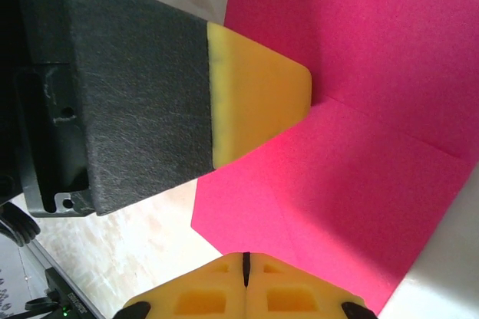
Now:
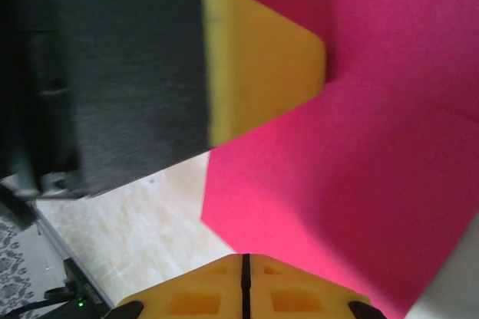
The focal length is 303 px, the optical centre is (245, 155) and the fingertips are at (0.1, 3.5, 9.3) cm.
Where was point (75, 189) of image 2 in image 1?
[82, 208]
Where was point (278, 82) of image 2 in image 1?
[271, 110]
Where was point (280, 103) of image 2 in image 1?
[273, 128]
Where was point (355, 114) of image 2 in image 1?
[337, 135]
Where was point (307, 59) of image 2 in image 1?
[296, 88]
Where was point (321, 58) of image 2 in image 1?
[308, 86]
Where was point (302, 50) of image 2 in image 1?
[291, 81]
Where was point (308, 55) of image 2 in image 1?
[297, 84]
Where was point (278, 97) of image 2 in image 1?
[271, 124]
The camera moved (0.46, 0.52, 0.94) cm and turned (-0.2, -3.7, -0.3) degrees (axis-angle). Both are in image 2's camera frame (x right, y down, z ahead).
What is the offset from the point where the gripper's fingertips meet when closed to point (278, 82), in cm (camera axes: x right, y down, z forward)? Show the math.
Match in image 1: (271, 110)
Lens distortion: small
Without the rotation = (271, 110) rotated by (0.2, 3.7, 0.3) degrees = (291, 109)
Parallax in y = 109 - 82 = 27 px
Pixels from centre = 109 - 155 = -46 px
Depth = (focal length * move down - pixels from centre * move ahead) / parallax = (303 * 0.52 - (-46) * 0.94) / 27 = (157.56 - (-43.24)) / 27 = 200.8 / 27 = 7.4 cm
Right of the camera = (x - centre x) * depth / focal length = (278 - 245) * 7.4 / 303 = 0.8 cm
Down from the camera = (y - centre y) * depth / focal length = (82 - 155) * 7.4 / 303 = -1.8 cm
From the fingertips = (right, down, depth) - fingertips = (0.8, -1.8, 7.4) - (0.1, 3.5, 9.3) = (0.7, -5.3, -1.9) cm
If I closed now, would that point be between the fingertips? no
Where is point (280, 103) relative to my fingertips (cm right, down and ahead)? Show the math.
Match in image 1: (273, 128)
Lens distortion: small
Without the rotation = (273, 128) rotated by (0.2, 3.7, 0.3) degrees = (293, 127)
Parallax in y = 127 - 103 = 24 px
Pixels from centre = 127 - 155 = -28 px
Depth = (focal length * move down - pixels from centre * move ahead) / parallax = (303 * 0.52 - (-28) * 0.94) / 24 = (157.56 - (-26.32)) / 24 = 183.88 / 24 = 7.7 cm
Right of the camera = (x - centre x) * depth / focal length = (280 - 245) * 7.7 / 303 = 0.9 cm
Down from the camera = (y - centre y) * depth / focal length = (103 - 155) * 7.7 / 303 = -1.3 cm
From the fingertips = (right, down, depth) - fingertips = (0.9, -1.3, 7.7) - (0.1, 3.5, 9.3) = (0.8, -4.8, -1.6) cm
If I closed now, would that point be between the fingertips? no
